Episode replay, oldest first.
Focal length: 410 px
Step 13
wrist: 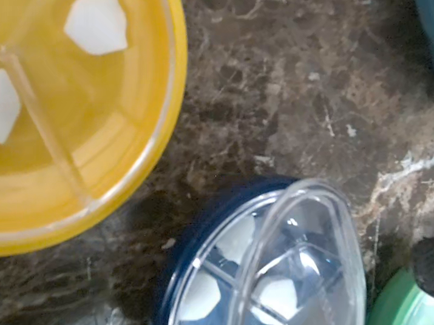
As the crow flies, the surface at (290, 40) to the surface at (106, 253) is 8.3cm.
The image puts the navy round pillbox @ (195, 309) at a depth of 11.8cm.
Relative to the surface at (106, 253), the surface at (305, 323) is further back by 2.5cm.
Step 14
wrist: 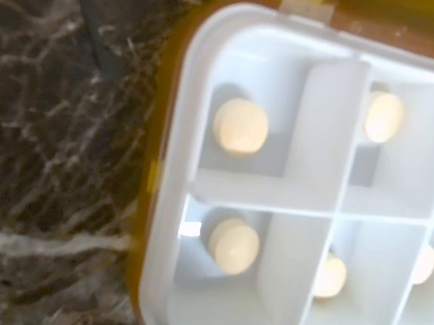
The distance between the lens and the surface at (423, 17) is 10.8cm.
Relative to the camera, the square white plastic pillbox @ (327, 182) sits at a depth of 8.8cm.
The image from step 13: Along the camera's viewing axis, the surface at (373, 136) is 16.1cm out.
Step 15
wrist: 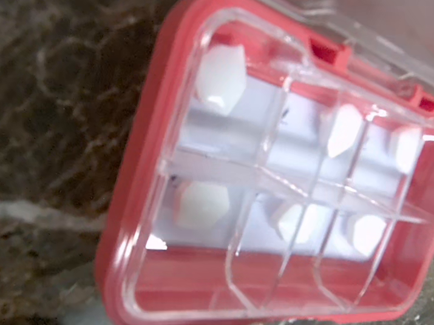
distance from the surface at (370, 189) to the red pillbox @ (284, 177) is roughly 3.2cm
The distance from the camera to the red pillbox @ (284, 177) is 10.3cm.
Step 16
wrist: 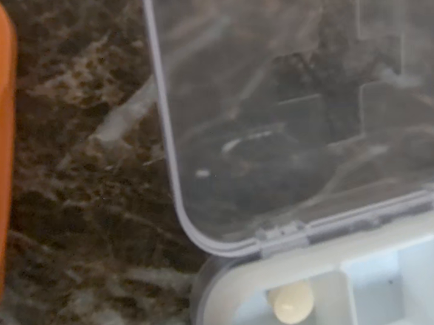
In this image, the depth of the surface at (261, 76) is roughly 10.5cm.
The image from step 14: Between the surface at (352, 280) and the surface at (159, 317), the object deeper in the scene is the surface at (352, 280).
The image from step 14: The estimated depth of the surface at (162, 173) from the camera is 7.7cm.
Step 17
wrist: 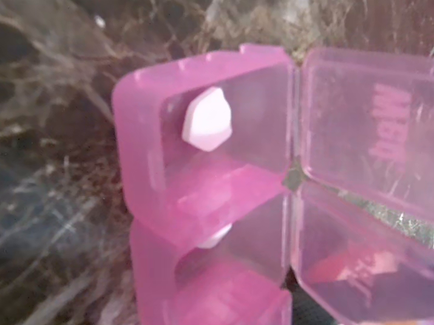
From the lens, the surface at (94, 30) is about 7.5cm away.
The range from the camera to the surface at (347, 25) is 15.1cm.
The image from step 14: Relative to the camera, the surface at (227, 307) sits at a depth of 9.4cm.
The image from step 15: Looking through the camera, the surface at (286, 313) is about 10.2cm away.
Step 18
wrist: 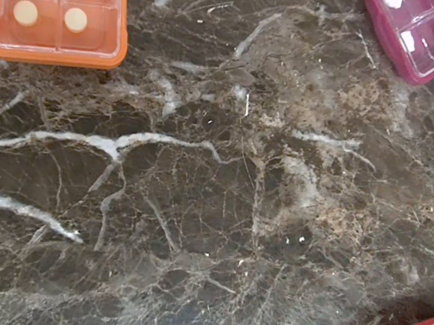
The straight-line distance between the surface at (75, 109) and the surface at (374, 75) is 19.0cm.
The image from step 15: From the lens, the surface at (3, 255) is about 8.1cm away.
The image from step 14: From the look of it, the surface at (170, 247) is 7.9cm from the camera.
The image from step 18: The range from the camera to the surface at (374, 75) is 27.2cm.
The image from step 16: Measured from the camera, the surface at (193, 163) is 10.3cm away.
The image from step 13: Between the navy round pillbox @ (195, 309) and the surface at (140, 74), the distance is 6.4cm.
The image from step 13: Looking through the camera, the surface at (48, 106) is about 8.7cm away.
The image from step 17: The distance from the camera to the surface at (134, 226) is 9.2cm.
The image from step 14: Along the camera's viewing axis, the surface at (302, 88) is 9.0cm out.
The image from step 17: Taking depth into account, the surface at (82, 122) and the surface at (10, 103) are 1.4cm apart.
